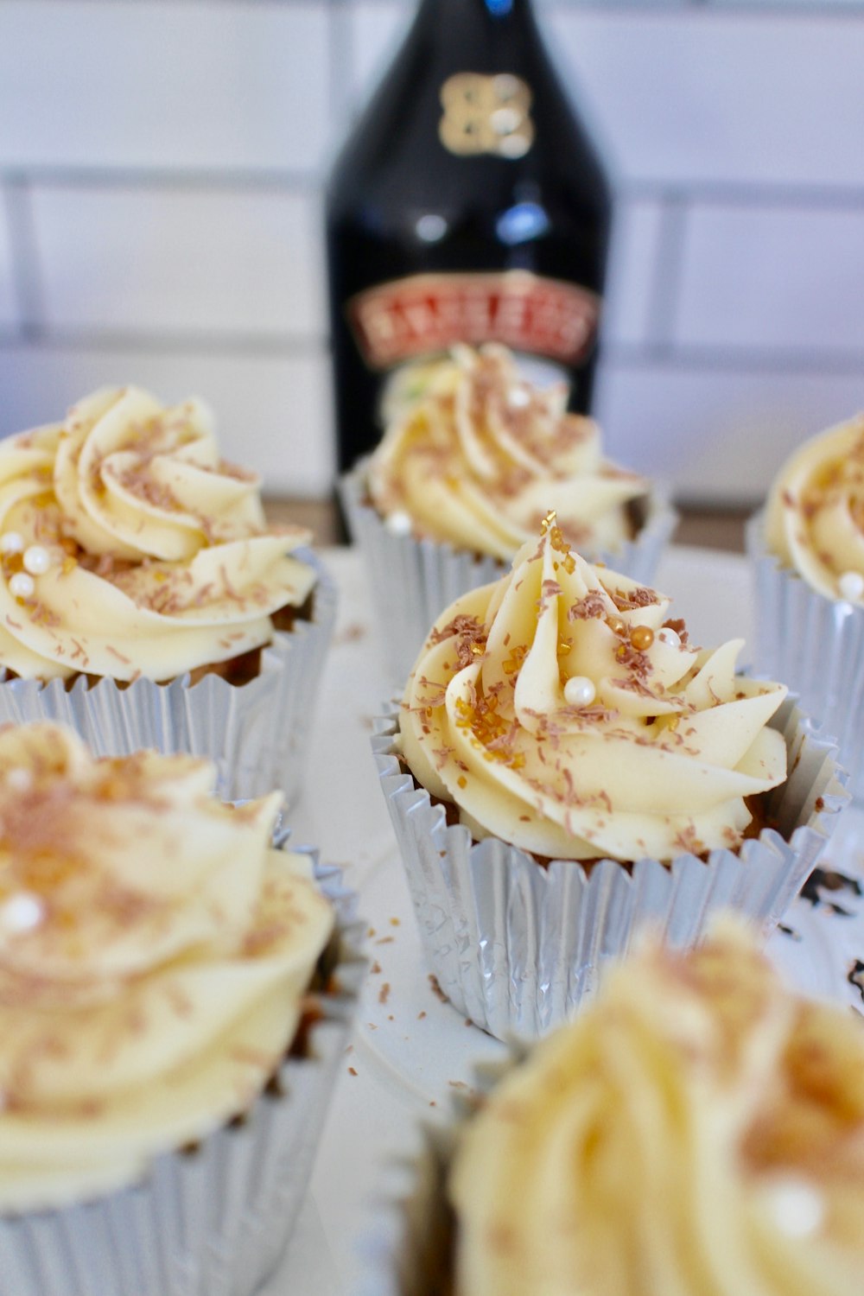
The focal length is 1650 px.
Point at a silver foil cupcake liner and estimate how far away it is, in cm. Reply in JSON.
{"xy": [591, 911], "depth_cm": 25.3}
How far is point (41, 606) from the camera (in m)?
0.289
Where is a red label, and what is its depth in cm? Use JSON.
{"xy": [473, 316], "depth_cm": 41.6}
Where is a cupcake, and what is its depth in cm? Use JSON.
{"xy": [586, 785], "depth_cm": 25.6}
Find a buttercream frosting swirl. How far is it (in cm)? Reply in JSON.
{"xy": [587, 717], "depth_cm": 26.0}
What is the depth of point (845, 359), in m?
0.490
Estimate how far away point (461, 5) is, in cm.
40.2
